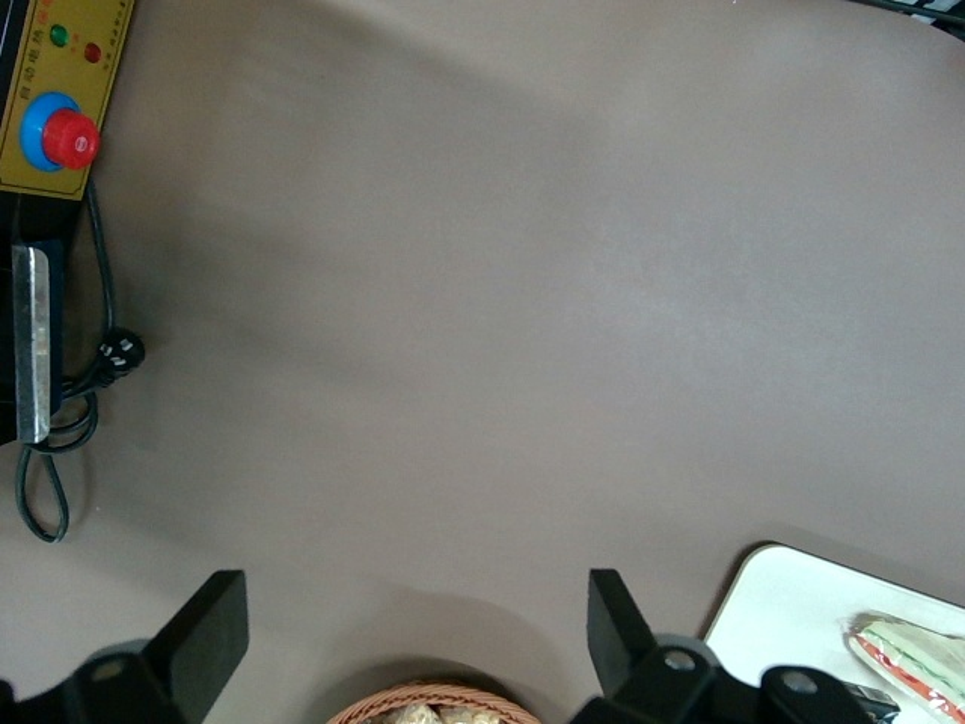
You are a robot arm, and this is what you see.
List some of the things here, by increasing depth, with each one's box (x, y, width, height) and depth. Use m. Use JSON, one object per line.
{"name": "yellow control box", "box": [0, 0, 134, 199], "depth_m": 0.431}
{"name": "black power cable", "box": [15, 181, 130, 362], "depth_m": 0.504}
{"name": "wrapped sandwich", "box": [846, 612, 119, 112], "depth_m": 0.511}
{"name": "brown wicker basket", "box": [327, 682, 213, 42], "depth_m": 0.535}
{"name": "white tray", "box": [707, 545, 258, 179], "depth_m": 0.549}

